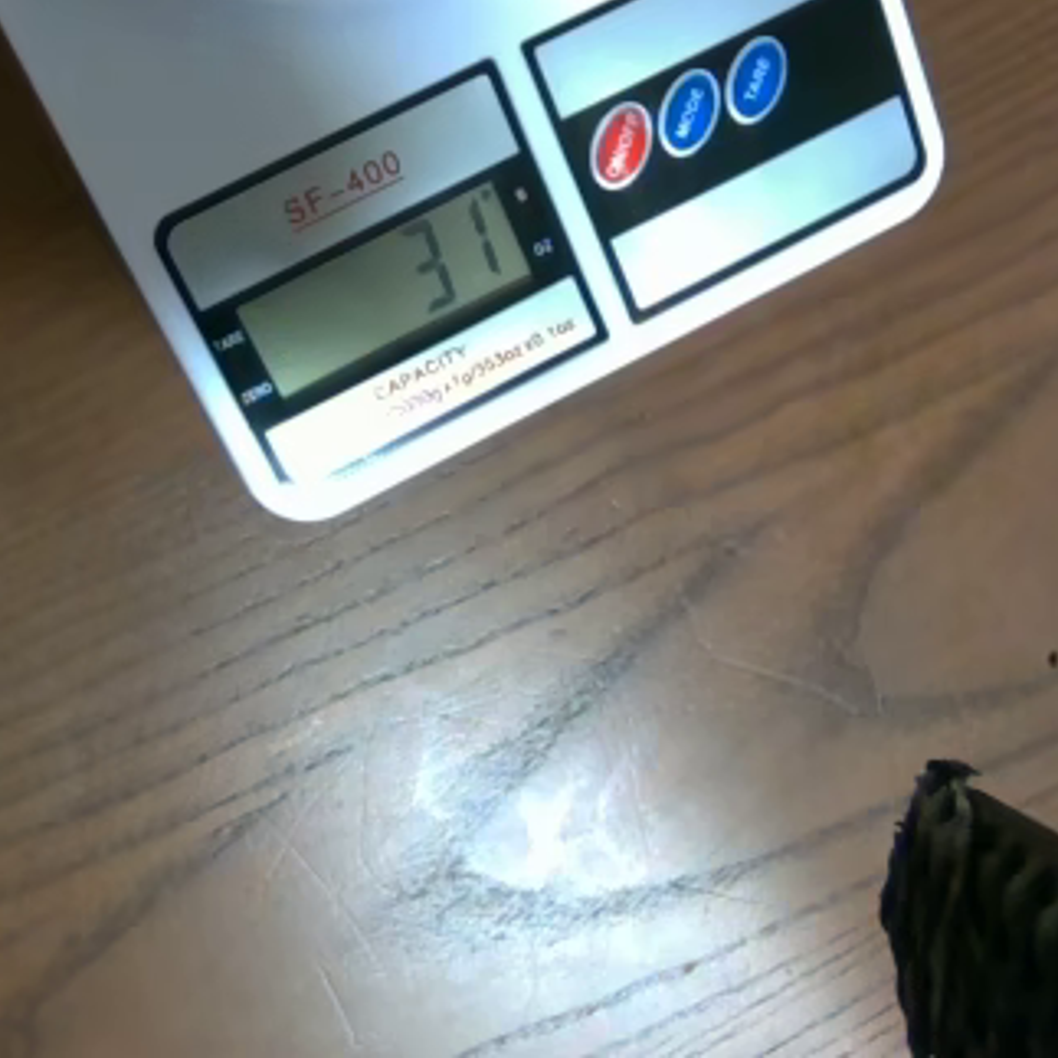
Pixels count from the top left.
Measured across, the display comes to 0.017 m.
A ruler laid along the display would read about 0.050 m.
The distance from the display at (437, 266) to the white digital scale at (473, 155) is 0.021 m.
